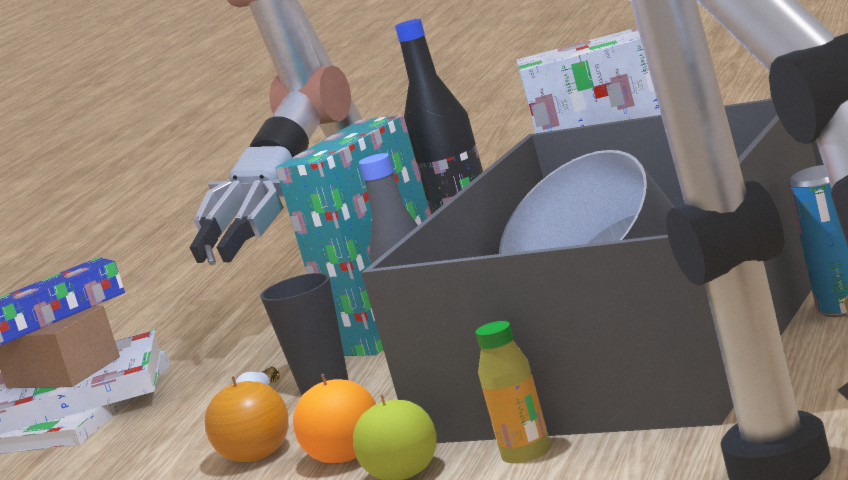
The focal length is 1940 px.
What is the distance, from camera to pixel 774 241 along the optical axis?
1.44 m

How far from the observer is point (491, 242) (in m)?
1.94

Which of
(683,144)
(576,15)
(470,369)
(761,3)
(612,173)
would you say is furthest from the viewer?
(576,15)

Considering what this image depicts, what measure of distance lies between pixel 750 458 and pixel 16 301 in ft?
2.98

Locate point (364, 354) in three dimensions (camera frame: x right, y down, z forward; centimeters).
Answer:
(-6.3, 12.1, 204.6)

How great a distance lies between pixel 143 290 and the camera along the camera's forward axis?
100.15 inches

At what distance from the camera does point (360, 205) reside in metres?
2.03

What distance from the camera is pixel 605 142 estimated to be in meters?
2.02

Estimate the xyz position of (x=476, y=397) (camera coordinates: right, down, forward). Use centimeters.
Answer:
(4.7, 14.0, 171.9)

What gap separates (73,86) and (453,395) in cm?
288.5

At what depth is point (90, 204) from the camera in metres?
3.15

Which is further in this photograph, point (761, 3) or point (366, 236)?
point (366, 236)

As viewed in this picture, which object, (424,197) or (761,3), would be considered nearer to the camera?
(761,3)

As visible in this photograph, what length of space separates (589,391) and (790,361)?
0.626 ft

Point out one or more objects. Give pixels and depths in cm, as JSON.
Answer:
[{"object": "cup", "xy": [307, 328], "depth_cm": 192.9}, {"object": "can", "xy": [821, 239], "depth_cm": 176.5}]

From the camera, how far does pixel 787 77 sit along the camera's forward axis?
1291 mm

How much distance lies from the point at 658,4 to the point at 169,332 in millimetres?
1075

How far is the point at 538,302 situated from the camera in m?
1.66
